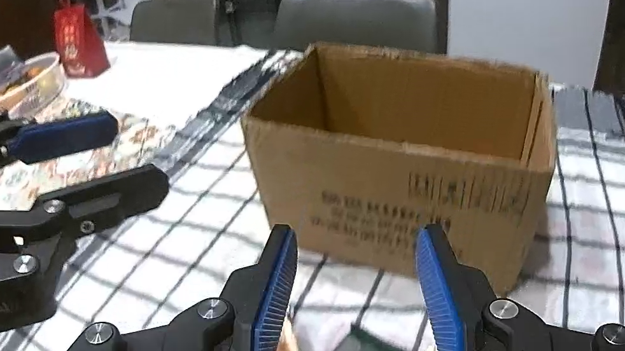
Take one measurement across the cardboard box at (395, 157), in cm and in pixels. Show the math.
Actual size ≈ 20.0 cm
Edges: (374, 266), (416, 53)
Size in the image = sqrt((416 - 374)^2 + (266 - 53)^2) = 217 px
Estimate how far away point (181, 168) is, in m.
0.49
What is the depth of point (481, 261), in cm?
28.4
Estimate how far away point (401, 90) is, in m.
0.39
